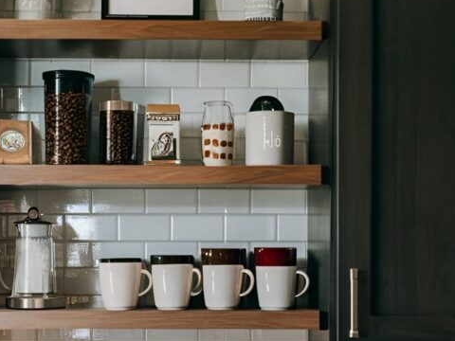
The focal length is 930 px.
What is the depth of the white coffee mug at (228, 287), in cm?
213.7
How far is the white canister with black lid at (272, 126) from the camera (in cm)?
215.8
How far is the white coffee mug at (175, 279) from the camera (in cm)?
212.9
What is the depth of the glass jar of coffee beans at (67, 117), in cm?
216.0
